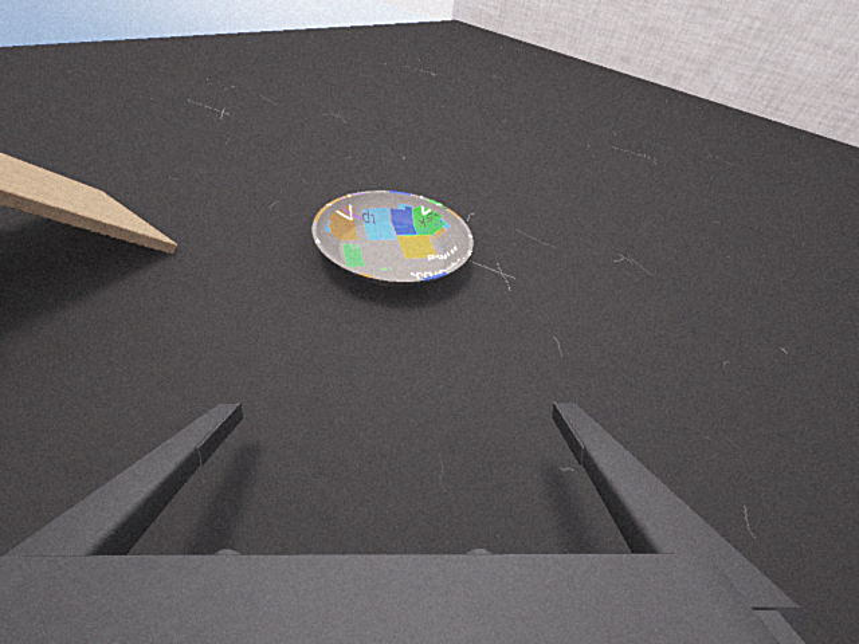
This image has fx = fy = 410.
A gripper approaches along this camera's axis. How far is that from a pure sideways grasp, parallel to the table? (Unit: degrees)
approx. 44°

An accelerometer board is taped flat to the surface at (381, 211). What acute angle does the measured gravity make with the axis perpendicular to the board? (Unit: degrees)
approx. 44°

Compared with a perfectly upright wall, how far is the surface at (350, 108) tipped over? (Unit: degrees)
approx. 90°

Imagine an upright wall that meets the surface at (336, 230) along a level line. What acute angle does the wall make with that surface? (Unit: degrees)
approx. 46°

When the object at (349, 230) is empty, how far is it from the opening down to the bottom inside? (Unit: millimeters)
approx. 14mm

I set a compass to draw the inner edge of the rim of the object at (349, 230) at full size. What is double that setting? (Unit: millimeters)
approx. 87mm

